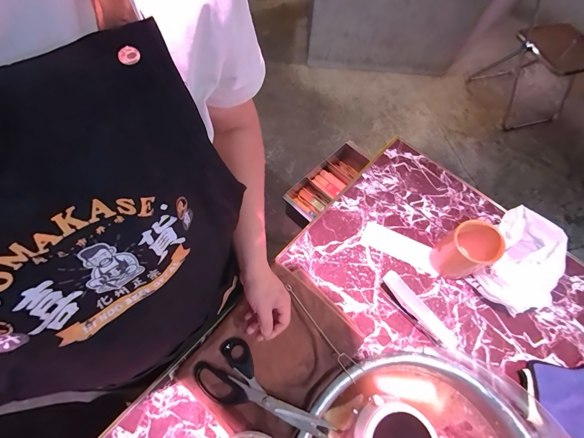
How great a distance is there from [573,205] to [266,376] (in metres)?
1.913

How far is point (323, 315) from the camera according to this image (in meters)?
0.554

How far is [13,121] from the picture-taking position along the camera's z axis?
154 mm

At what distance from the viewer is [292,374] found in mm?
513

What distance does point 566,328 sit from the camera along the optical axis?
573 mm

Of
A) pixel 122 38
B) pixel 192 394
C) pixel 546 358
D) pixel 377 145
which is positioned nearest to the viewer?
pixel 122 38

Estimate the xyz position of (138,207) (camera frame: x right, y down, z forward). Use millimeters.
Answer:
(-116, -9, 215)

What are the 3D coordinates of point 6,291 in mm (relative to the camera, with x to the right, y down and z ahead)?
(-192, 49, 191)

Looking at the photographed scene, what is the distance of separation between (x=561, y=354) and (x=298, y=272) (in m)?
0.532

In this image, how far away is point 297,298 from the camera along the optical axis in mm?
562

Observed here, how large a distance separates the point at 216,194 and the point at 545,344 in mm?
691

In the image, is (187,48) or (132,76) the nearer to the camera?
(132,76)

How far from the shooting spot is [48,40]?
0.144 m

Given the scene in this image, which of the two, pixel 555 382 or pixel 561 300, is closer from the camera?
pixel 555 382

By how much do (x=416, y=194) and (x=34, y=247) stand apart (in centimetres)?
69.1

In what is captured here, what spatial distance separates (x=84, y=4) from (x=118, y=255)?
0.168m

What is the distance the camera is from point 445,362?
0.527 metres

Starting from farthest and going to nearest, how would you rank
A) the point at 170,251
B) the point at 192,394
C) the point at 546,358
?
1. the point at 546,358
2. the point at 192,394
3. the point at 170,251

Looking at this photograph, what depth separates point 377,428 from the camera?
1.572 feet

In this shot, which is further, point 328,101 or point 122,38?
point 328,101

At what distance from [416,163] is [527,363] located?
47.4 centimetres

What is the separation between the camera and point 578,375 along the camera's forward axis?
1.702ft

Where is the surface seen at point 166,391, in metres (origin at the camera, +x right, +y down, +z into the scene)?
(-0.217, 0.298, 0.492)
